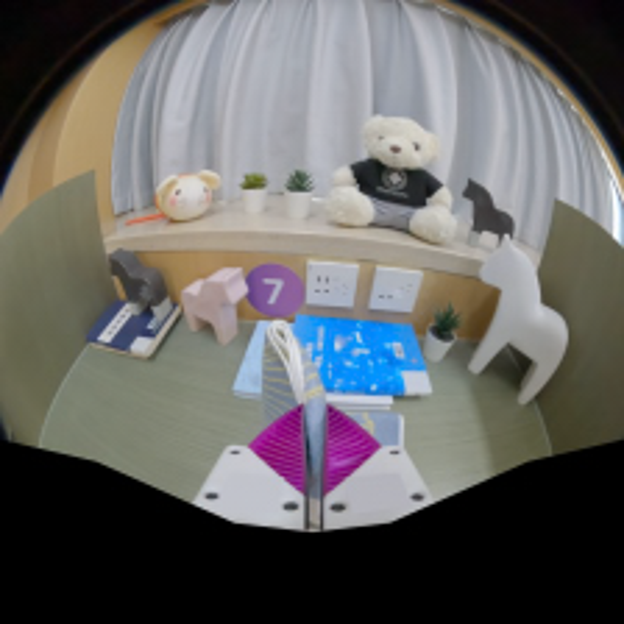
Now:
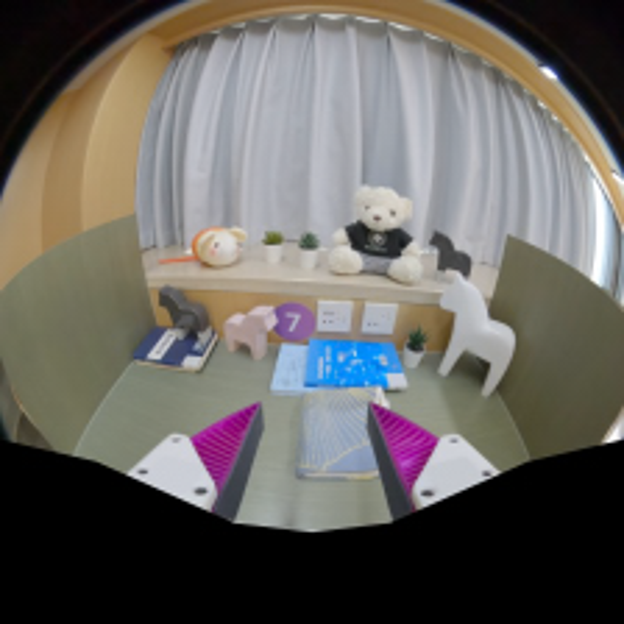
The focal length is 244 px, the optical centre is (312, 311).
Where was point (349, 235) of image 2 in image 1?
[356, 176]
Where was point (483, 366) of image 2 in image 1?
[521, 365]
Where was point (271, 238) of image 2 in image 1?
[251, 181]
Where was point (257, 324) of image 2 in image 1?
[218, 294]
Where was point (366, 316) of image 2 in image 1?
[377, 285]
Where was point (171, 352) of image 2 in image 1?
[122, 333]
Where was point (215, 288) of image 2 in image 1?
[174, 247]
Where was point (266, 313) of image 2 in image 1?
[227, 278]
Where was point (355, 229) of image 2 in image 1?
[364, 167]
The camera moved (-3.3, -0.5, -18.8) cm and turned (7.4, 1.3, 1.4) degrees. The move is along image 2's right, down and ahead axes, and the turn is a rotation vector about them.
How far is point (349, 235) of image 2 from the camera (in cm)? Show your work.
Same point in image 1: (356, 176)
Lens distortion: too large to triangulate
Depth ≈ 63.5 cm
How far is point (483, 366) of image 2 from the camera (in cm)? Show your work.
Same point in image 1: (521, 365)
Lens distortion: too large to triangulate
Depth ≈ 58.8 cm
